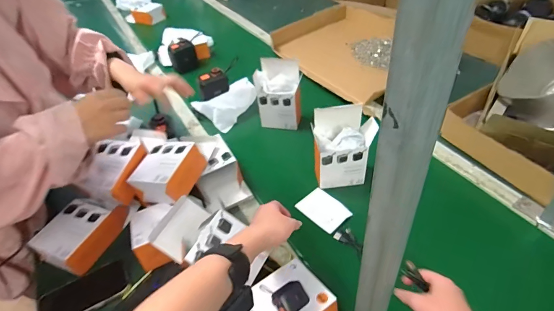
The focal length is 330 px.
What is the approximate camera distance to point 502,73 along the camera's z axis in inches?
26.66

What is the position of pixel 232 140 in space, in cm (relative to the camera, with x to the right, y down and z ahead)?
(-12.3, -4.3, 92.2)

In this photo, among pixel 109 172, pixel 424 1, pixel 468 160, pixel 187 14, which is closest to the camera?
pixel 424 1

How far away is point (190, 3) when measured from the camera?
2046 mm

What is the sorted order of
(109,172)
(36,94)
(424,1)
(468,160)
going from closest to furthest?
(424,1) → (36,94) → (109,172) → (468,160)

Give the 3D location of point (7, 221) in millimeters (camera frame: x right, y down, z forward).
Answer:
(-392, 96, 482)

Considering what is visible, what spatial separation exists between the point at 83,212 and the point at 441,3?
2.324ft

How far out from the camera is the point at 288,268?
20.67 inches

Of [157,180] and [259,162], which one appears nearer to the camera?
[157,180]

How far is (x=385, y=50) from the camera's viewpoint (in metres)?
1.071

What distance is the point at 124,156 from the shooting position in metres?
0.668

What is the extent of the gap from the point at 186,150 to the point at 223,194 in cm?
13.2

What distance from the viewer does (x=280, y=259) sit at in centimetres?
60.9

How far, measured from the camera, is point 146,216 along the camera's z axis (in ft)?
2.016

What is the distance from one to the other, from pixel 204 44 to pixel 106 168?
0.748m

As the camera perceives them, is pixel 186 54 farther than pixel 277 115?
Yes

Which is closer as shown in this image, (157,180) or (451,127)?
(157,180)

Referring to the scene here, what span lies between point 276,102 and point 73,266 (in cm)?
55.6

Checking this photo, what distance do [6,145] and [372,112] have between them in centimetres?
77.7

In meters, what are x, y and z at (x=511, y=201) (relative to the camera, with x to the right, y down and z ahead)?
(0.464, 0.091, 0.655)

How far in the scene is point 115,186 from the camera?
0.619m

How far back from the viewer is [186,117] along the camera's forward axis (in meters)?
0.972

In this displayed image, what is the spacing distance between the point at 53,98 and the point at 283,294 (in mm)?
545
